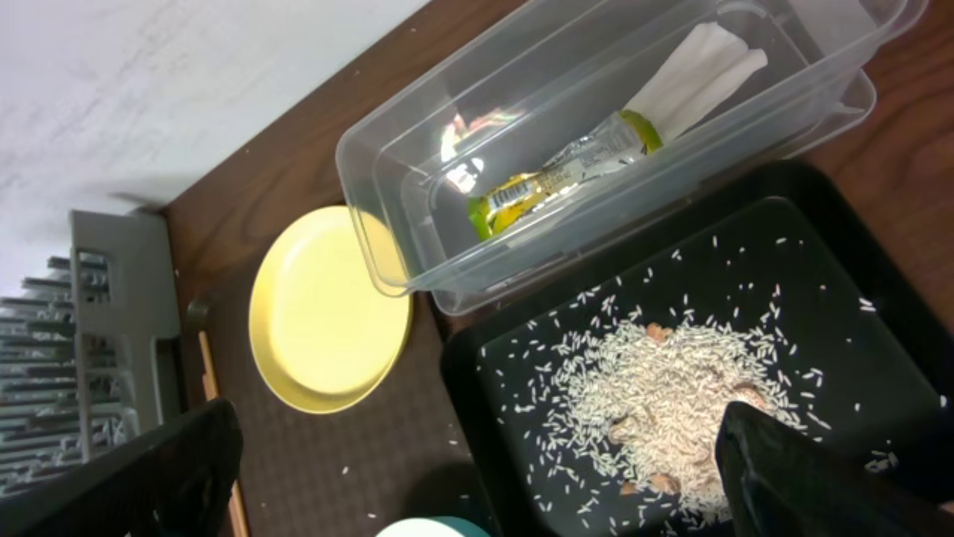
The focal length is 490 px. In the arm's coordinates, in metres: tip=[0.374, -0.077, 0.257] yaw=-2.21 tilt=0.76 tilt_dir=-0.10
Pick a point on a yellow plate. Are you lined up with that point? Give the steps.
Yellow plate: pixel (330, 327)
Going straight down, the gripper lands at: (645, 391)
Offset right in the picture: about -0.274 m
Offset up in the picture: about 0.050 m
Picture right, in the arm's axes = (cos(yaw), sin(yaw)) = (cos(-2.21), sin(-2.21)) = (-0.597, -0.803)
Picture up, in the arm's axes = (-sin(yaw), cos(yaw)) = (0.803, -0.597)
Move = offset right * picture right + offset up * picture up = -0.274 * (-0.597, -0.803) + 0.050 * (0.803, -0.597) = (0.204, 0.190) m
Target = tip + move = (0.374, -0.077) + (0.204, 0.190) = (0.578, 0.113) m
Length of the move = sqrt(0.204^2 + 0.190^2) = 0.279 m
Lined up (within 0.02 m)? 0.279 >= 0.02, so no
